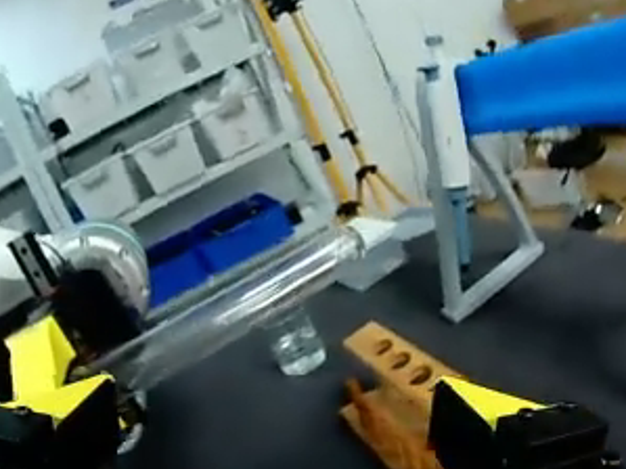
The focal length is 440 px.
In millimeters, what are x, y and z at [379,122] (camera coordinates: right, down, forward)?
(426, -699, 2694)

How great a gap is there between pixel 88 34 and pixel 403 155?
2046mm

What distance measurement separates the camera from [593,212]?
1.911 meters

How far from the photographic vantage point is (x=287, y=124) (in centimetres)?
234.6

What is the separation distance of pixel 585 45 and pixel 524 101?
0.081m

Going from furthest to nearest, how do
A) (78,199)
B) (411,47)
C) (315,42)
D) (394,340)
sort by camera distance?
(411,47)
(315,42)
(78,199)
(394,340)

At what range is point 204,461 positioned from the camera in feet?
1.424

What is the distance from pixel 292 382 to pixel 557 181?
2112 millimetres

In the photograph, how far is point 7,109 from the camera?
1.514m

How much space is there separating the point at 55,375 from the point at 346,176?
99.50 inches

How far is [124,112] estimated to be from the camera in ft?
5.535

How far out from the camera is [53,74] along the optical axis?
201.2 cm

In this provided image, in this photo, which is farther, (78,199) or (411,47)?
(411,47)

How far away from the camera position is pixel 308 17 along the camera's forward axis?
2455 millimetres

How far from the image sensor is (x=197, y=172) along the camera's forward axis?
5.927 feet

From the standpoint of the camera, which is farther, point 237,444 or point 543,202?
point 543,202

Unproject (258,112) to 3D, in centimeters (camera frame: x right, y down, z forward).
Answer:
(-23.1, -53.1, 185.4)
